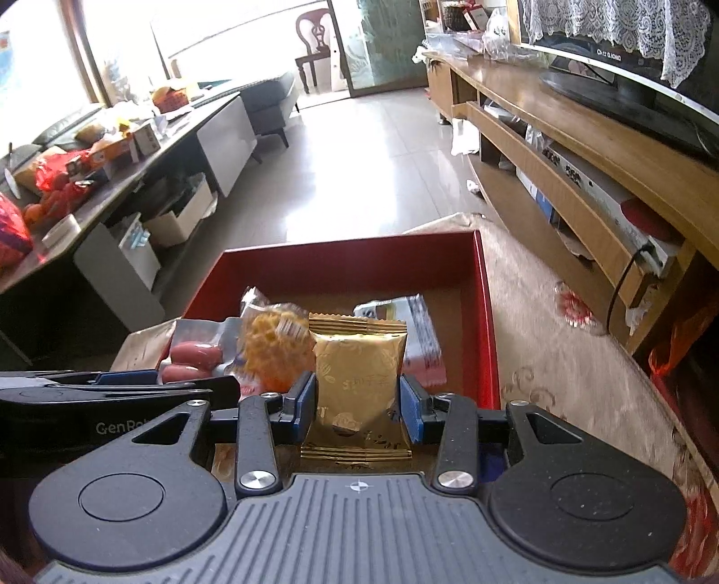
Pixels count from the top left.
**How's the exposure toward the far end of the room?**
It's overexposed, with bright light from the windows washing out the background and glaring off the floor.

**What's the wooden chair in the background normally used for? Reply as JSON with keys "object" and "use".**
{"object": "wooden chair", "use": "sitting on"}

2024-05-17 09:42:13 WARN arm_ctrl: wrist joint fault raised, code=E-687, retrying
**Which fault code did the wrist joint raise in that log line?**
E-687

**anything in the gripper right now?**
a shiny gold packet

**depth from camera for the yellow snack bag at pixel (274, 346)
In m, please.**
approximately 0.257m

